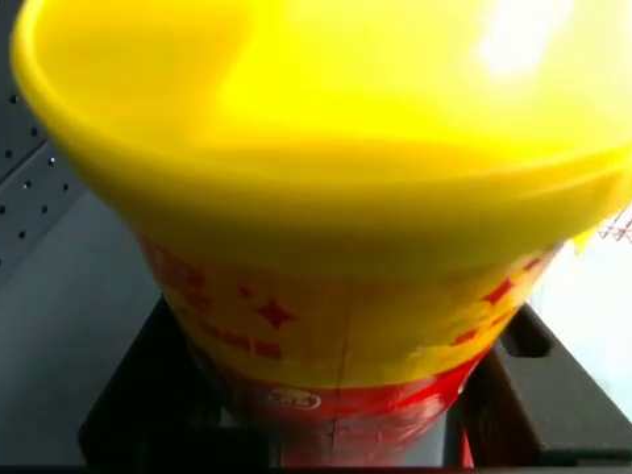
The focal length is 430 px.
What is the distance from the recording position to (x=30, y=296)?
11.02 inches

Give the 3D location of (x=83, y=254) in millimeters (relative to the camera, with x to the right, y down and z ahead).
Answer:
(-166, 13, 303)

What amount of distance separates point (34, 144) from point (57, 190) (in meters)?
0.037

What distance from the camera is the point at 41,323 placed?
0.267 meters

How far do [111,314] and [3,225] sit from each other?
0.103 meters

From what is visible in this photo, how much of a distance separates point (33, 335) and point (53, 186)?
0.120 metres

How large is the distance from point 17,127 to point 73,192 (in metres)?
0.063

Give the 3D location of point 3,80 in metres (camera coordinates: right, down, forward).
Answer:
(-0.210, -0.105, 0.283)

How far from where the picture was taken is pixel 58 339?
0.850 ft

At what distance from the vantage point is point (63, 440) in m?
0.220

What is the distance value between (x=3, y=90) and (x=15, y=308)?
5.77 inches

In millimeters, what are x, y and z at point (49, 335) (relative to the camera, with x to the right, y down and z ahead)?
(-166, 61, 261)

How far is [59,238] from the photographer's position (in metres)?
0.314

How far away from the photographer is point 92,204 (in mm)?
339

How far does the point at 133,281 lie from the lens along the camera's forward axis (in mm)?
286

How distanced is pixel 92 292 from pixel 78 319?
0.020m

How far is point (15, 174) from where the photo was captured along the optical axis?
29.5 cm

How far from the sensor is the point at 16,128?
0.970ft
